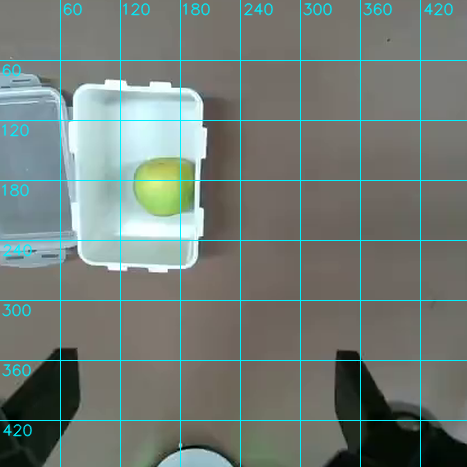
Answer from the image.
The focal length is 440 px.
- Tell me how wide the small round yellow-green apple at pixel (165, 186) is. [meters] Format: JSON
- {"result_m": 0.074}
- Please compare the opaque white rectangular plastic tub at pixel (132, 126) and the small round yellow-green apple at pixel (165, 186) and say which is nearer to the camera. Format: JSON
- {"result": "small round yellow-green apple"}
